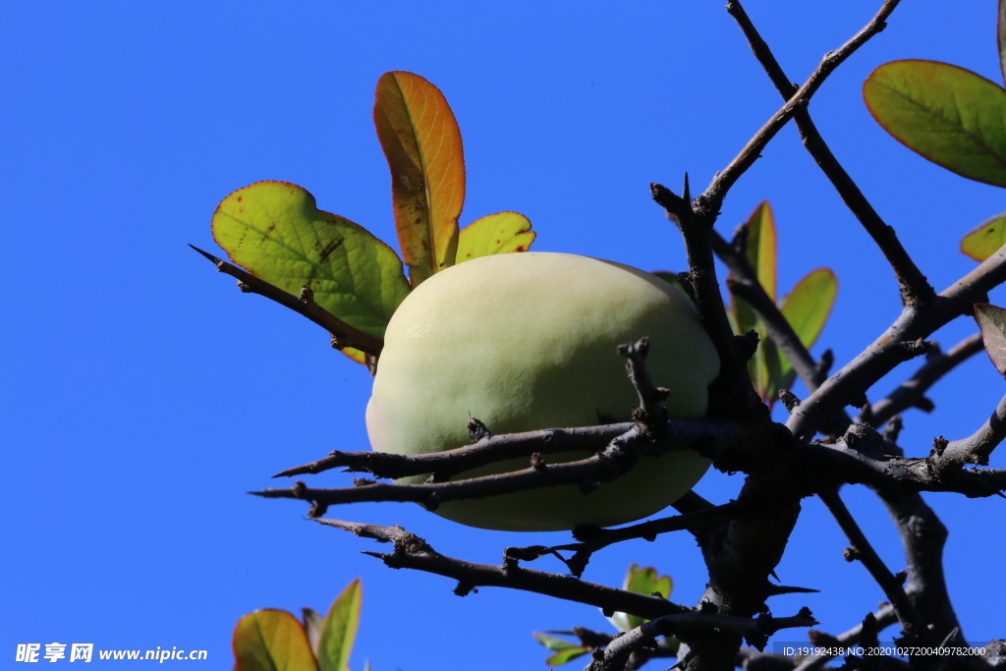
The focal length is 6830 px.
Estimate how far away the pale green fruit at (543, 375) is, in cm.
155.3
